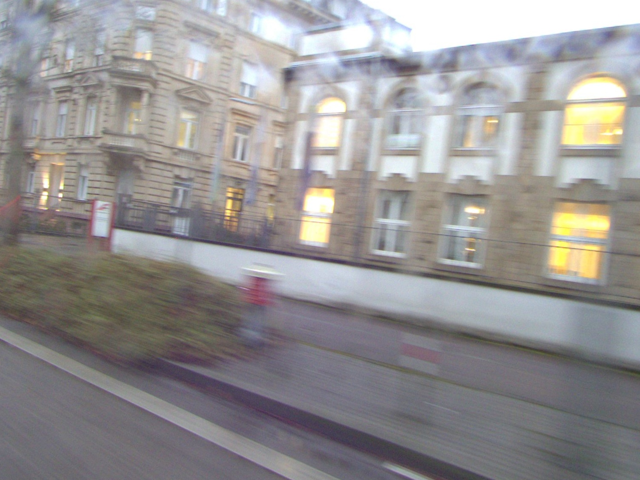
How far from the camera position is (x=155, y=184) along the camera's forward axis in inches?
904

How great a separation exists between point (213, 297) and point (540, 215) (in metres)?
10.8

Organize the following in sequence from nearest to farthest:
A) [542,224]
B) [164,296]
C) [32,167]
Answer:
[164,296] < [542,224] < [32,167]

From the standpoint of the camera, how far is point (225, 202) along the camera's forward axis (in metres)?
25.5

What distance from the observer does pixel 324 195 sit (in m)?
17.0

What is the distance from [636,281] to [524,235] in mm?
2902

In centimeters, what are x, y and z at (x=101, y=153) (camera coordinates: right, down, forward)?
(-1215, -466, 2267)

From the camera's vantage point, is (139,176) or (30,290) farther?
(139,176)

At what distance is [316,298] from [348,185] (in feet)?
23.5

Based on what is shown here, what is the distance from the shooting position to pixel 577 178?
492 inches

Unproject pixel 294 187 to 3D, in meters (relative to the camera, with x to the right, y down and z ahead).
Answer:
(-1.06, -2.06, 16.93)

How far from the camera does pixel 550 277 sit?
1278cm

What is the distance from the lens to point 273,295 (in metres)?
5.42

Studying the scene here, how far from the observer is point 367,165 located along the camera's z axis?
15339 mm

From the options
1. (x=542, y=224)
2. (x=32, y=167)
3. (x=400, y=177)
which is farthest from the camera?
(x=32, y=167)

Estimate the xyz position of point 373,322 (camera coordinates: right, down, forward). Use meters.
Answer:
(1.04, 1.56, 8.23)

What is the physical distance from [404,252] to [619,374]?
9.10 metres

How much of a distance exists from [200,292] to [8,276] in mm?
4063

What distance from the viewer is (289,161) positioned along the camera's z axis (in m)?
17.0

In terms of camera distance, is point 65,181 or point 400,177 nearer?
point 400,177

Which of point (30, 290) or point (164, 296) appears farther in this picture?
point (30, 290)

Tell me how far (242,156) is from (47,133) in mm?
12612

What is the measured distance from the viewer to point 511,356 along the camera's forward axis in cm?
682
